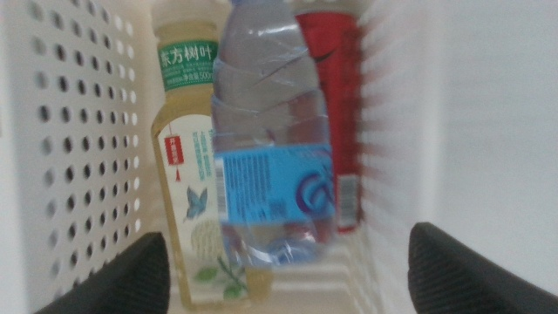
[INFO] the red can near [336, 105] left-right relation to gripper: right
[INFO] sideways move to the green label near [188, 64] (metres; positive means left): +0.062
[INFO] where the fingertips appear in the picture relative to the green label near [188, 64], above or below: below
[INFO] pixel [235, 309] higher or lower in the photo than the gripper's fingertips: lower
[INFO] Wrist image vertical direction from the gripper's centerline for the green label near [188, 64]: up
